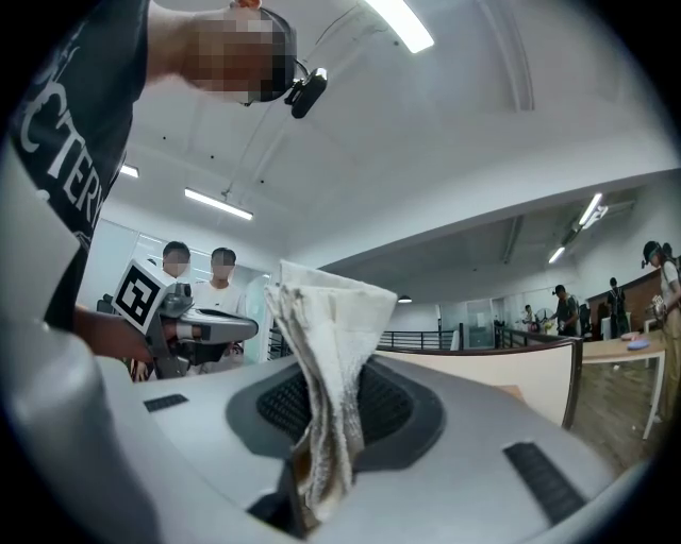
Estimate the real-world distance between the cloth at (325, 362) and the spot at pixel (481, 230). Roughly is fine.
~4.3 metres
